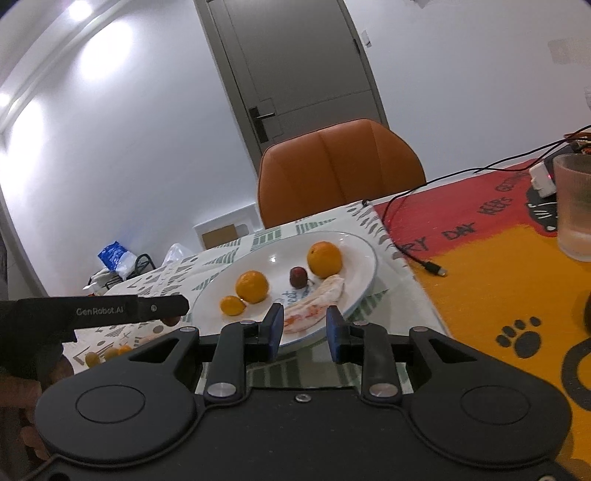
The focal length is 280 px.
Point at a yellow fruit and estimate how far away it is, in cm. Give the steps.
Location: (325, 259)
Edge pixels: (308, 265), (340, 252)
Apparent size = √((340 − 308)² + (265 − 252)²) = 35 px
Real size ≈ 3.9 cm
Distance from the camera = focal length × real size / apparent size = 280 × 3.9 / 35 = 31.2 cm
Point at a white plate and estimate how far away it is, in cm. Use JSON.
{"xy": [273, 259], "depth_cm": 36.6}
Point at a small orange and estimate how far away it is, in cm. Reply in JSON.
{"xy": [231, 304], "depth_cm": 29.8}
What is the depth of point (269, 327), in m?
0.101
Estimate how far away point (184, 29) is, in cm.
126.9
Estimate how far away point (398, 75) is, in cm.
114.6
